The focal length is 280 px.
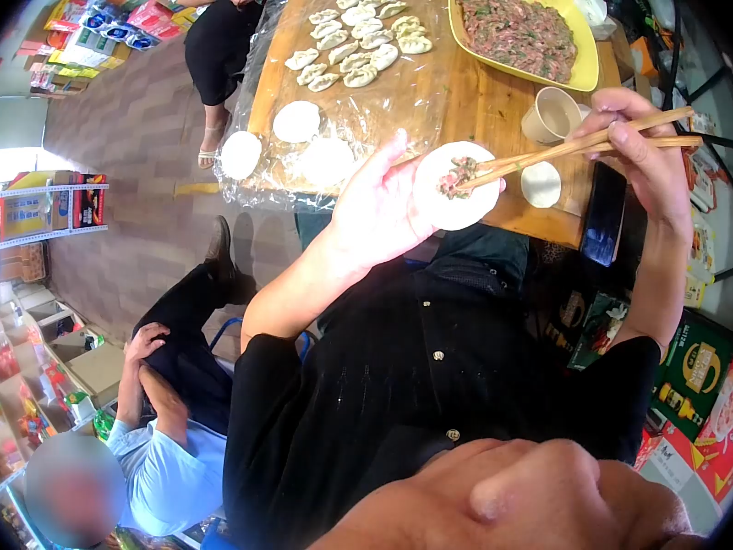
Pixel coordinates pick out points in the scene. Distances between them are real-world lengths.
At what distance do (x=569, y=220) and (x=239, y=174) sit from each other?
53.4 cm

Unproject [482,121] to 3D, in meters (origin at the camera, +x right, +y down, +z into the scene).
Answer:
(0.173, -0.229, 0.349)

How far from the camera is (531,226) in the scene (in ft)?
1.208

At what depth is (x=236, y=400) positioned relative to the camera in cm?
27.6

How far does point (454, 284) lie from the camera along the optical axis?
0.391 m

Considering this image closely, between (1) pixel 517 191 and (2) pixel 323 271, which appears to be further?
(1) pixel 517 191

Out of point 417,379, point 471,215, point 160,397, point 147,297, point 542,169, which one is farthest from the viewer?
point 147,297

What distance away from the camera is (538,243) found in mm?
869

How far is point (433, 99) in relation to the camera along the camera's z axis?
353mm

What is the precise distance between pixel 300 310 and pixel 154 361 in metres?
0.638

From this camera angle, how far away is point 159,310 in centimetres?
72.0

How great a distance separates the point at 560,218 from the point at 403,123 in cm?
28.0

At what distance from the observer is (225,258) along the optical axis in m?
1.007

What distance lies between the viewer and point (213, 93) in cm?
62.1

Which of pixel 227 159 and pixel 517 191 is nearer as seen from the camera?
pixel 517 191

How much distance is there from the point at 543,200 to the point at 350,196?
0.309 metres

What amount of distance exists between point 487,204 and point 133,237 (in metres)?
1.827

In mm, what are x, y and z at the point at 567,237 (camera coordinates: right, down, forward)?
(320, -61, 362)

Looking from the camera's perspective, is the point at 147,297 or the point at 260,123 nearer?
the point at 260,123

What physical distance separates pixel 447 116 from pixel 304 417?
42.2cm

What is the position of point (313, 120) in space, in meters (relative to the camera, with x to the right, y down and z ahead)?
(-0.079, -0.236, 0.377)

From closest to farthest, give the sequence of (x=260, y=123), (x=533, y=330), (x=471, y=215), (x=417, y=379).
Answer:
(x=471, y=215) < (x=417, y=379) < (x=260, y=123) < (x=533, y=330)

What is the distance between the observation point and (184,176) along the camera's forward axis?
1165 mm
